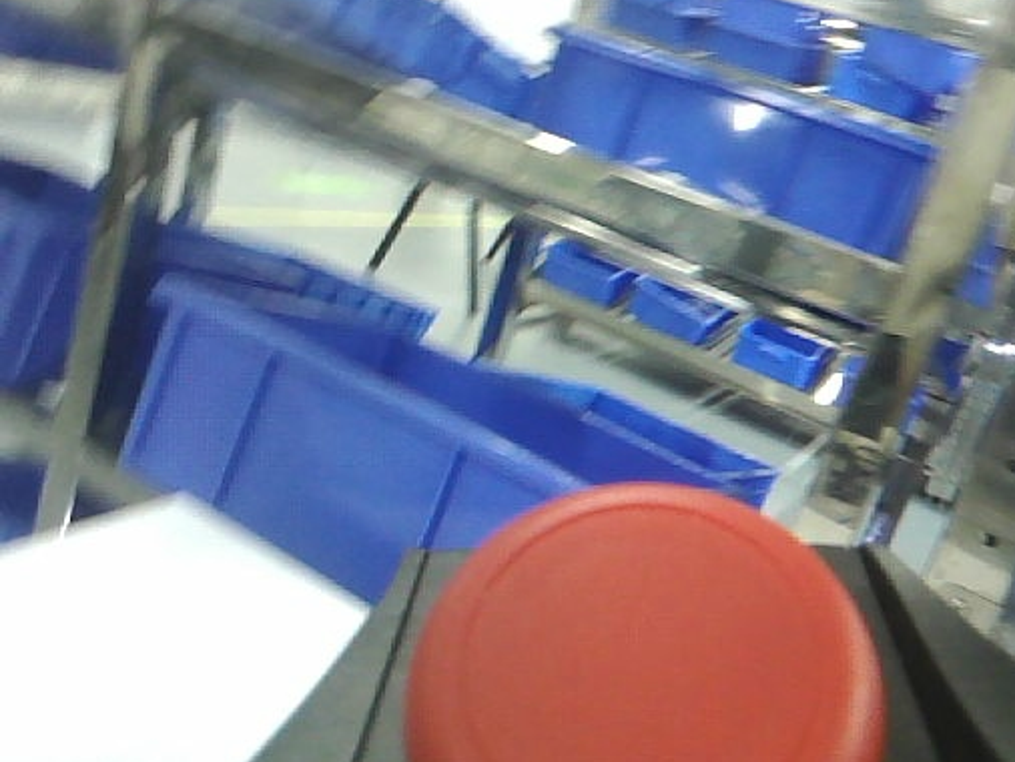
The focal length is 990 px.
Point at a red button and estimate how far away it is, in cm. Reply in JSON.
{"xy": [644, 688], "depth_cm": 7.3}
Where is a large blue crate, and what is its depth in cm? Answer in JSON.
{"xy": [364, 458], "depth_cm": 77.4}
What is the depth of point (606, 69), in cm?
111.0
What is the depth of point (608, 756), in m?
0.069
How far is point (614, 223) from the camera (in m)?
0.678
